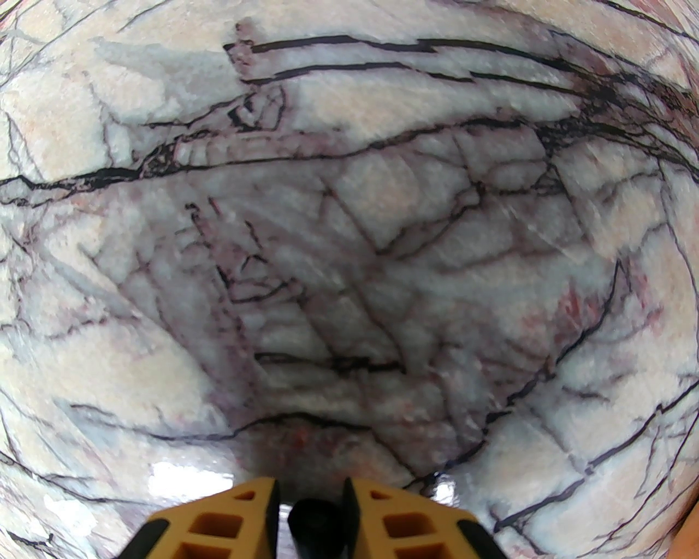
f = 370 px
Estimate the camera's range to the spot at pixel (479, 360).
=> Roughly 9 cm
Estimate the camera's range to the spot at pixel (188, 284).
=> Roughly 9 cm
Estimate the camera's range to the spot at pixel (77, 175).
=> Roughly 10 cm
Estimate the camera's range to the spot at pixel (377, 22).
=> Roughly 9 cm
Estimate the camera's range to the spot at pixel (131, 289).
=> Roughly 10 cm
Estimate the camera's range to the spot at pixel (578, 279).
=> Roughly 8 cm
